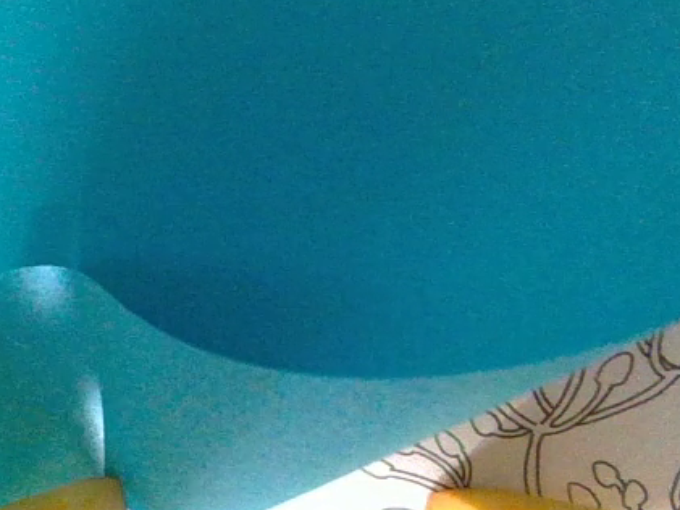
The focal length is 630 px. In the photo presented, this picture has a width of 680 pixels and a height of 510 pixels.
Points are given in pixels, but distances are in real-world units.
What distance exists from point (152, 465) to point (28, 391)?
0.065 feet

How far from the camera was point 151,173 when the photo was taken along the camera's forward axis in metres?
0.072

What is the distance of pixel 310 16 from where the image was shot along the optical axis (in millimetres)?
65

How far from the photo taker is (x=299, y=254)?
73 millimetres

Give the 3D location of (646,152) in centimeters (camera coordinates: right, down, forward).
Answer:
(3.1, -1.0, 6.7)

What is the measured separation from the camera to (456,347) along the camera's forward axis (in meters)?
0.075

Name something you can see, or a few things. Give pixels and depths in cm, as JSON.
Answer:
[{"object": "sheet", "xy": [375, 121], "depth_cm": 6.8}]

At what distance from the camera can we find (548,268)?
0.072m

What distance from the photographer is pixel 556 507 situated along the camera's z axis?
0.079 metres

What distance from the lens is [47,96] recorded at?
71 mm

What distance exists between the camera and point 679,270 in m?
0.071

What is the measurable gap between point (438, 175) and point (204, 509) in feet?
0.188

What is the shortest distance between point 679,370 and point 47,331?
79mm

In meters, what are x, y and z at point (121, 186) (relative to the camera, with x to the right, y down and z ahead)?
(-0.026, -0.008, 0.073)

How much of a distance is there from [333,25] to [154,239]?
0.105 feet
